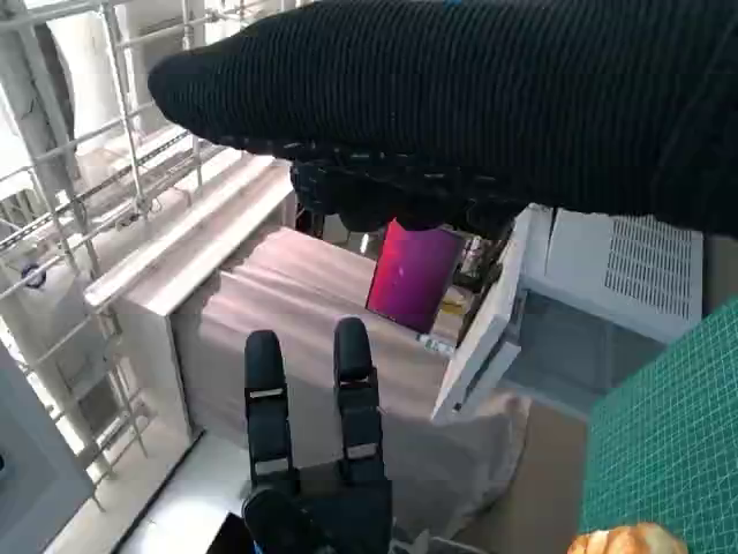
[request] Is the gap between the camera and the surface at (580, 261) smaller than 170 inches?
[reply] yes
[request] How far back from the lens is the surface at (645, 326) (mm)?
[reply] 1620 millimeters
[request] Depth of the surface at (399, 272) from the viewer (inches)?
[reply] 83.9 inches
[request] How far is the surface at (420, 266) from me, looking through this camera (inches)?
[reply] 81.3 inches
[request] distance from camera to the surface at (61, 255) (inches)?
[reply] 104.2 inches
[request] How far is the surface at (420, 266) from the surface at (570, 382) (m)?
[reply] 0.901 meters
